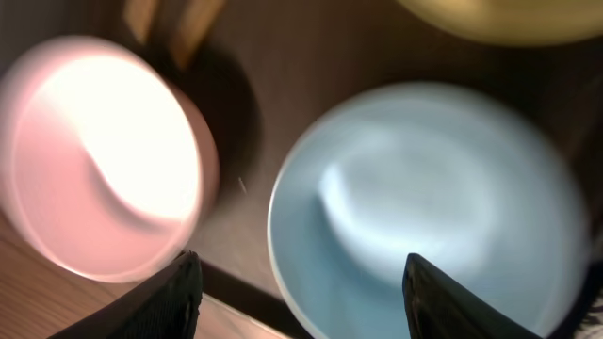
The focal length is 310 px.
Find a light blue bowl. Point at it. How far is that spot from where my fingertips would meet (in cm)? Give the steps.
Where the fingertips would meet: at (298, 280), depth ≈ 9.5 cm
Light blue bowl: at (425, 188), depth ≈ 17.7 cm
Ahead = object depth - fingertip depth = 17.7 - 9.5 = 8.2 cm
Right of the fingertips ≈ 7.4 cm
Down from the fingertips ≈ -2.3 cm
Distance = √(ahead² + right² + down²) = √(8.2² + 7.4² + (-2.3)²) = 11.3 cm
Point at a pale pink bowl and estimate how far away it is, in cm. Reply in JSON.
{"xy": [104, 161], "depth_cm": 21.0}
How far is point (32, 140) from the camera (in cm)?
17.6
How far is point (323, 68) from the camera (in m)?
0.180
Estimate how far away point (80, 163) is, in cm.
20.2
